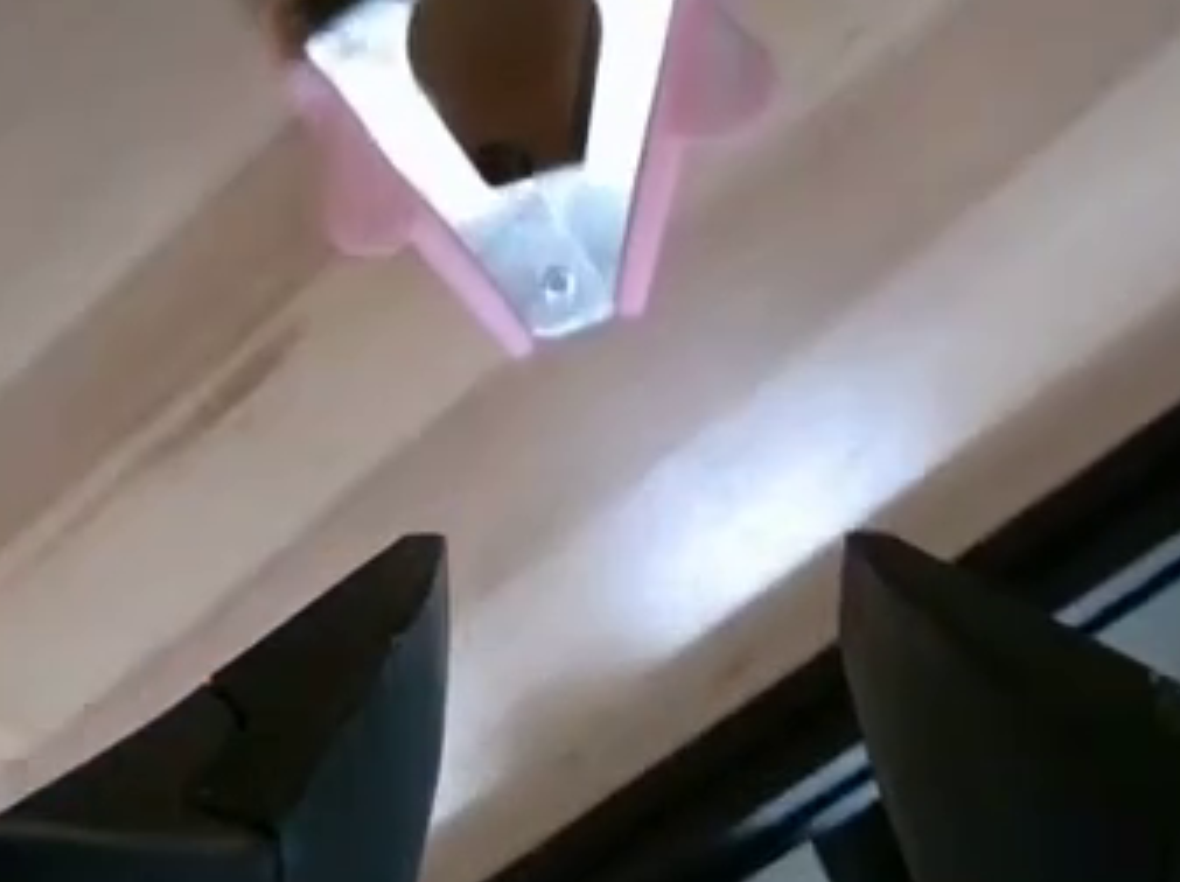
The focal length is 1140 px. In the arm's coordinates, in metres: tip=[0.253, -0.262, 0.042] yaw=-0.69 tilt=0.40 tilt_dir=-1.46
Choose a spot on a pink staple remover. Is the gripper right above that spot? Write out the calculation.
Pink staple remover: pixel (544, 243)
Where the gripper would land: (540, 348)
Gap right in the picture ≈ 0.000 m
Gap up in the picture ≈ 0.017 m
Picture right, in the arm's axes = (cos(yaw), sin(yaw)) = (cos(-0.69), sin(-0.69)) = (0.771, -0.637)
Picture up, in the arm's axes = (-sin(yaw), cos(yaw)) = (0.637, 0.771)
Move = gap right × picture right + gap up × picture up = 0.000 × (0.771, -0.637) + 0.017 × (0.637, 0.771) = (0.011, 0.013) m
New position = tip + move = (0.253, -0.262) + (0.011, 0.013) = (0.264, -0.249) m
Distance to move = √(0.011² + 0.013²) = 0.017 m
Lined up (within 0.02 m)? 0.017 < 0.02, so yes
